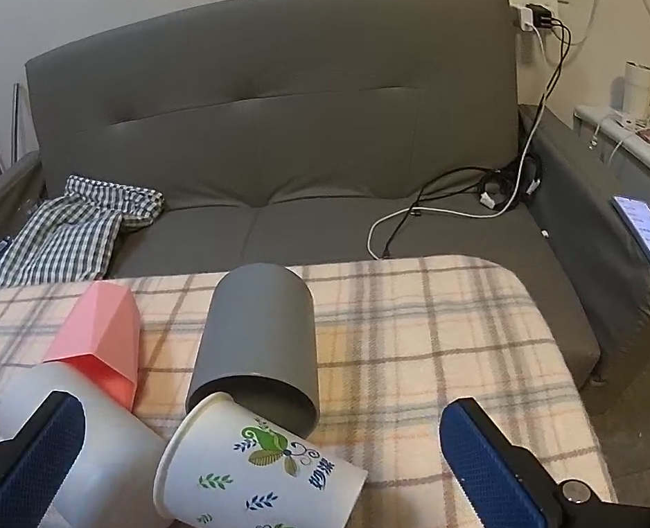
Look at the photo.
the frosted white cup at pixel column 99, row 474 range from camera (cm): 15.1
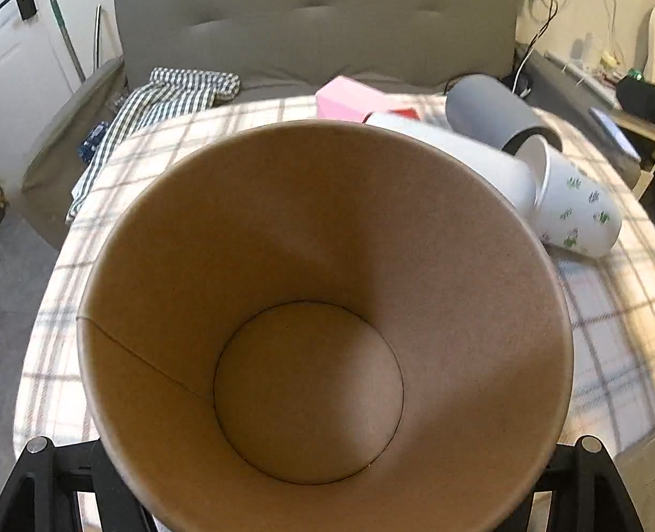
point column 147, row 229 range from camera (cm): 7.5
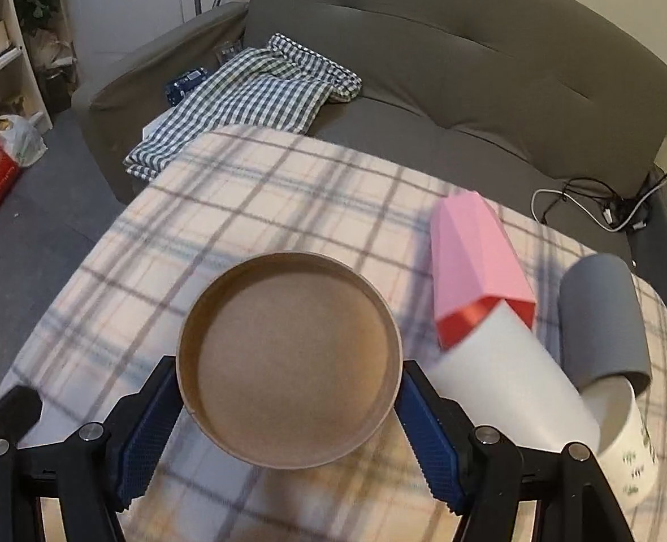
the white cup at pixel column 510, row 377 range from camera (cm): 13.9
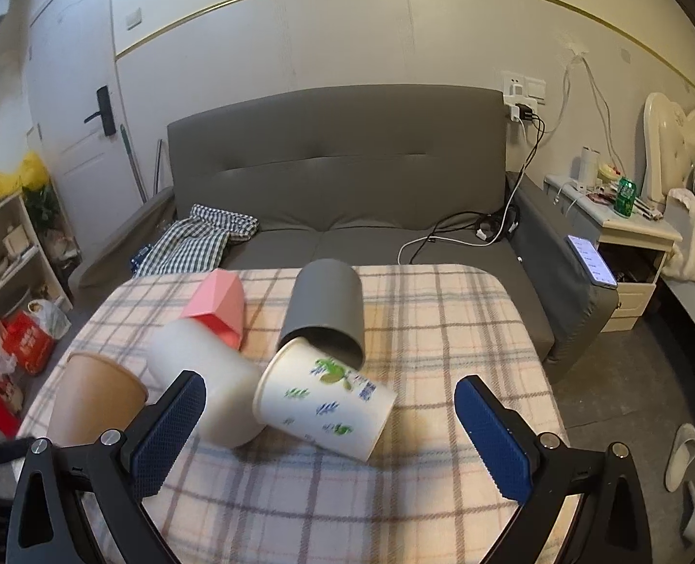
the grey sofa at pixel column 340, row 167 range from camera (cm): 85.6
